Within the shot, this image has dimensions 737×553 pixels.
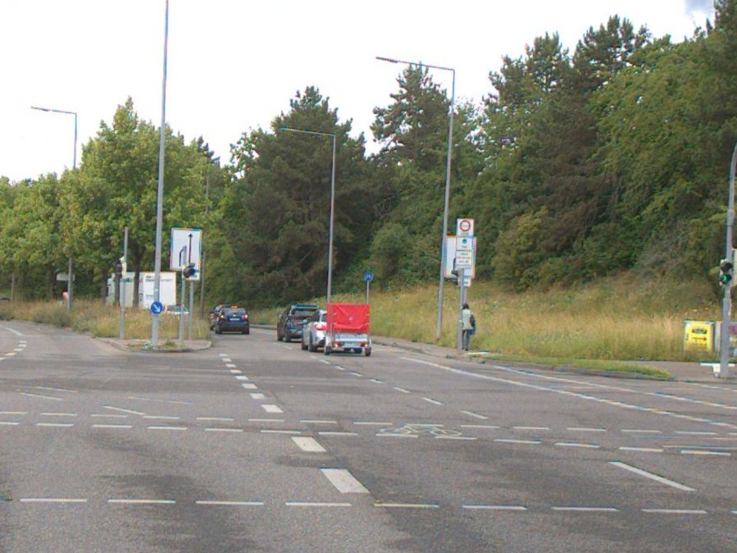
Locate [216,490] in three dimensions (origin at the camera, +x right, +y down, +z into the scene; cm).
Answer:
(-122, 165, 1065)

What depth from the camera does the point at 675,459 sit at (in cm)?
1402

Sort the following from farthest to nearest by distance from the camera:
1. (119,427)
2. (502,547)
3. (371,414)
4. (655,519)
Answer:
1. (371,414)
2. (119,427)
3. (655,519)
4. (502,547)

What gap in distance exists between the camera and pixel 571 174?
240 ft

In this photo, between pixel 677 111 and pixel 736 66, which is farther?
pixel 677 111

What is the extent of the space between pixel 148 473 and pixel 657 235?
59699 millimetres

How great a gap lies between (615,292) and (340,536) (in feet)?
181

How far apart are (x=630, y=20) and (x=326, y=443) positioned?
6174 cm

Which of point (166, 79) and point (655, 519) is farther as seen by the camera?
point (166, 79)

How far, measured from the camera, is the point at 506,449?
14462mm

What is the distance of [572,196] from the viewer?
73.7 meters

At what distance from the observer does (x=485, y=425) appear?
58.1ft

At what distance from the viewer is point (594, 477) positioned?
12194mm

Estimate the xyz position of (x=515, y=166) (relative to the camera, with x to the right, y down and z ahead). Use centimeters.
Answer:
(848, -612, 7901)

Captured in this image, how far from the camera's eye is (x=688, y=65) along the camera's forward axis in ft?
197

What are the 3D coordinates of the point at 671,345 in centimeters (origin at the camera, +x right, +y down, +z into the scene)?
(883, 194, 4001)

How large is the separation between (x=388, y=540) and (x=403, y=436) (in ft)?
23.3

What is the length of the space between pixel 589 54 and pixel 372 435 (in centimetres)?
5893

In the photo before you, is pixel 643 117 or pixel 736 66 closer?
pixel 736 66

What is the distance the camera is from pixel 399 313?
67825 millimetres

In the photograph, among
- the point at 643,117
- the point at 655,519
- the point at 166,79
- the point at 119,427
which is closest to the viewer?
the point at 655,519

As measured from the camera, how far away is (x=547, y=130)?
74.1m

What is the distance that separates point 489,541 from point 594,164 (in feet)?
211
